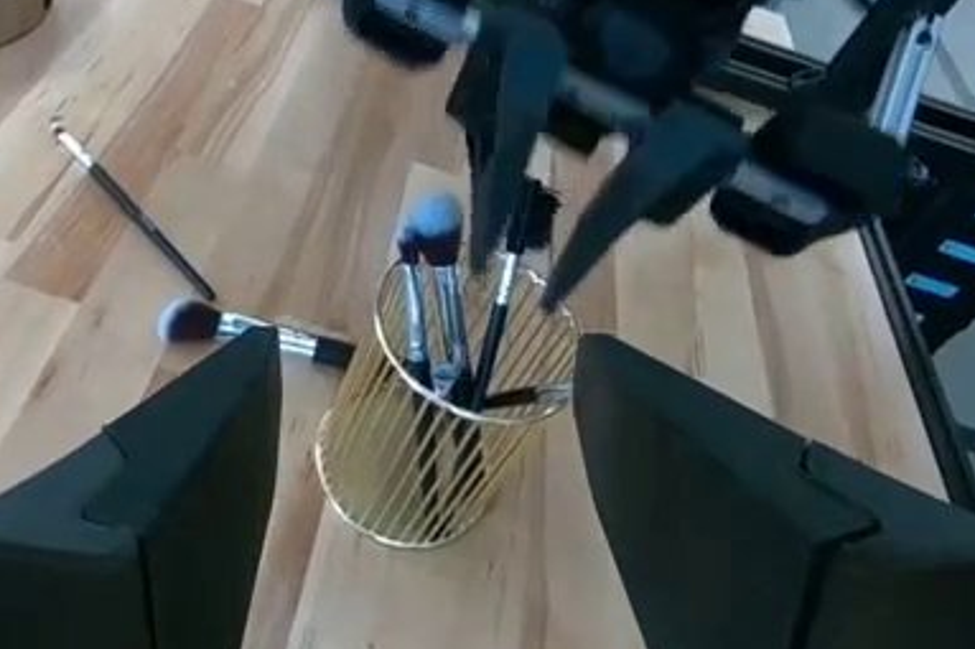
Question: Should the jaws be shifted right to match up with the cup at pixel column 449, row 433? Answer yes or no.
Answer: yes

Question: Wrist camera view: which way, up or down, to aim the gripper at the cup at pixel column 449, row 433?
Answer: down

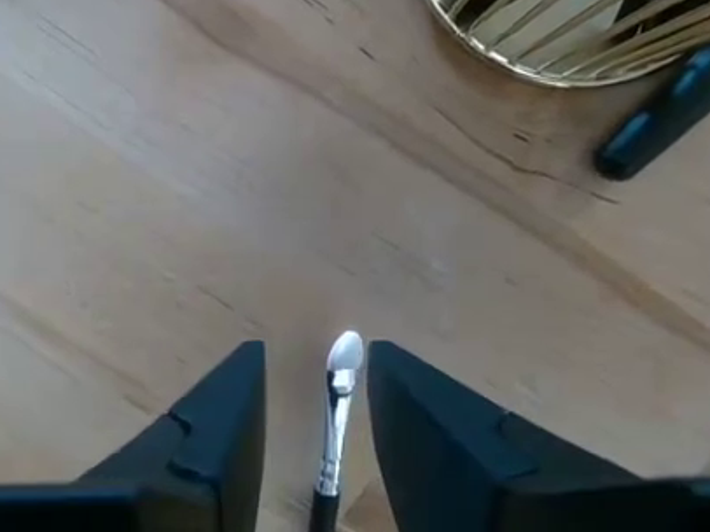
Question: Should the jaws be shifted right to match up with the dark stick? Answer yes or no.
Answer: yes

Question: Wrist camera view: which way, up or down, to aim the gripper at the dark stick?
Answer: up

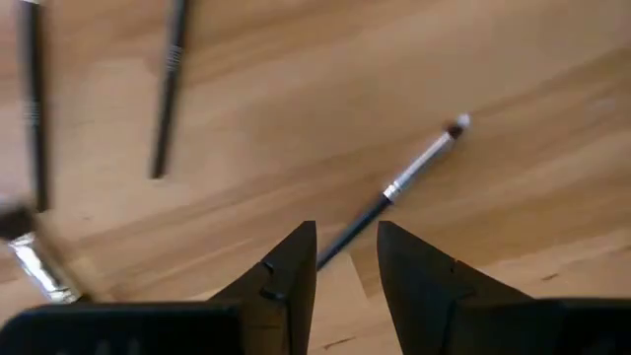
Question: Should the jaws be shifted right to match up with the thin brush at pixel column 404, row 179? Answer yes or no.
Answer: yes

